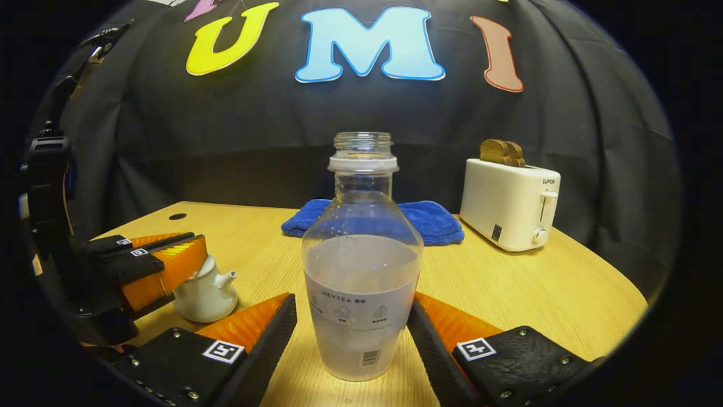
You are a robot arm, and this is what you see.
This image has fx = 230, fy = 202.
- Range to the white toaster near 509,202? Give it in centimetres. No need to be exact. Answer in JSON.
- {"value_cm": 29}
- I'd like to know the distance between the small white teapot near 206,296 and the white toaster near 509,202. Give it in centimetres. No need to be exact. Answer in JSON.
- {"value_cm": 41}
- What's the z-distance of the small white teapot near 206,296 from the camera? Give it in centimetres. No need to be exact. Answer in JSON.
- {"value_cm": 15}
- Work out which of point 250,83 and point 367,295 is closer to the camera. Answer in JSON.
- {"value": "point 367,295"}
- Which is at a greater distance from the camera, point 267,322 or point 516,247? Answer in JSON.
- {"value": "point 516,247"}
